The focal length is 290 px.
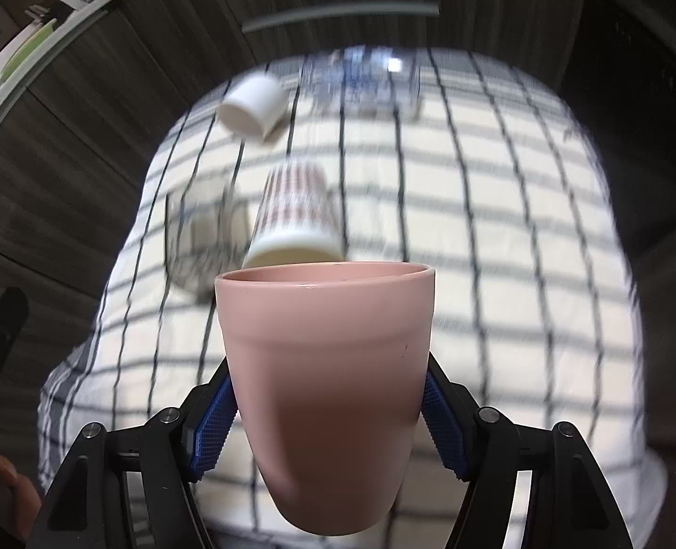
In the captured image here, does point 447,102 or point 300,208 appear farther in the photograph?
point 447,102

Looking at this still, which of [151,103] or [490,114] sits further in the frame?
[151,103]

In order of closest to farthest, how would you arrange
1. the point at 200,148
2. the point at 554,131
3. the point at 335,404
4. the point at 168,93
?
the point at 335,404, the point at 554,131, the point at 200,148, the point at 168,93

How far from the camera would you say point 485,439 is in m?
0.065

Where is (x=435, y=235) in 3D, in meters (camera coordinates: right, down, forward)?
(0.080, -0.032, 0.231)

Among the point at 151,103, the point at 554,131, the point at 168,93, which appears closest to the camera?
the point at 554,131

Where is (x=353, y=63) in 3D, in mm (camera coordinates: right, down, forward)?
(17, -209, 234)

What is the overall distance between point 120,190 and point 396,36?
3.268 ft

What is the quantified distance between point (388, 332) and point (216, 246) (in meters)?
0.167

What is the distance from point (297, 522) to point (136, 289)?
0.939 feet

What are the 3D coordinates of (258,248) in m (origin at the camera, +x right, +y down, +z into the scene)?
(-0.049, -0.016, 0.176)

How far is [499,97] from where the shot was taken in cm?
27.2

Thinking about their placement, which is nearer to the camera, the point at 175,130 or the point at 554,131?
the point at 554,131

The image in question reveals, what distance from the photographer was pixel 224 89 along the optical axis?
37.5cm

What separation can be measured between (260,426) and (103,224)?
979 mm

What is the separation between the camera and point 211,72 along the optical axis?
81.0cm

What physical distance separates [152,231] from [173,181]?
7.1cm

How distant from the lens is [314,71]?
253mm

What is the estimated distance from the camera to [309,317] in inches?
2.75

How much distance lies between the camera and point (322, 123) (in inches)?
11.75

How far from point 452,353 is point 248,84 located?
0.325m

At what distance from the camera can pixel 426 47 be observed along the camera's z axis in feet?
2.114

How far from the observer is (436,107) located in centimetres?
27.9
